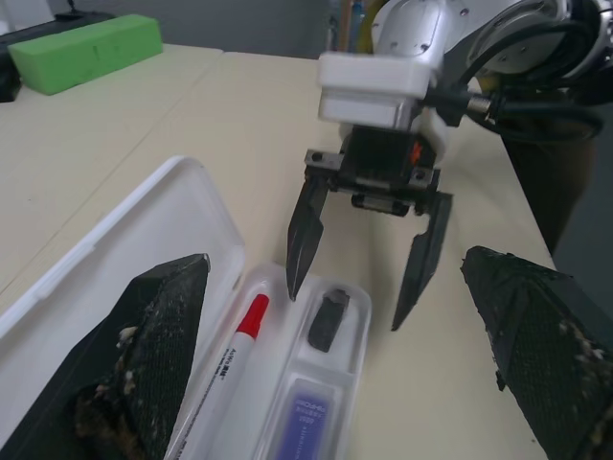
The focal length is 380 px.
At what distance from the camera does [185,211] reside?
0.209 m

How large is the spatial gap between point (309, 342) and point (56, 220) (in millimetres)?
240

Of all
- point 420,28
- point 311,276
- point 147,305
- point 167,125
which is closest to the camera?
point 147,305

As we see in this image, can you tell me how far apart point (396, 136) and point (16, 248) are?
0.294 meters

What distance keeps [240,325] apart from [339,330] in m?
0.062

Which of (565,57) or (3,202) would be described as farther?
(3,202)

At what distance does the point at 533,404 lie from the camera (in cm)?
7.2

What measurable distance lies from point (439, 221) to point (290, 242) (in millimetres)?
84

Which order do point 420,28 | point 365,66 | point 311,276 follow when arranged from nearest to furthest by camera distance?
point 365,66 < point 420,28 < point 311,276

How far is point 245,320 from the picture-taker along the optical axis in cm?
23.8

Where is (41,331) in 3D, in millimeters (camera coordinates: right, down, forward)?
(-99, 37, 138)

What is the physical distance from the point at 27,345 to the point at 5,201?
26.5 cm

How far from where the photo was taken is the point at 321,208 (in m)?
0.234

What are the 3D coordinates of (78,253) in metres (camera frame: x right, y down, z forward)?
(-0.090, 0.009, 0.147)

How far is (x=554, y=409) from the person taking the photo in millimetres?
67

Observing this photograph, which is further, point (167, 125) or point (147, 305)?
point (167, 125)

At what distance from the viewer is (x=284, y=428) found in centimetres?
19.8

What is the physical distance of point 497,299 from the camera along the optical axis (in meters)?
0.085

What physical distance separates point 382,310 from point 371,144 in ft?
0.372

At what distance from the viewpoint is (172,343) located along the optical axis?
7.6cm

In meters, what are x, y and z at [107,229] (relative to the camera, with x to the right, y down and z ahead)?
(-0.085, -0.001, 0.159)

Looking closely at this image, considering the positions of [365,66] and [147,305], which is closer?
[147,305]

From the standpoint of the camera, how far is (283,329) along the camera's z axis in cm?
24.0
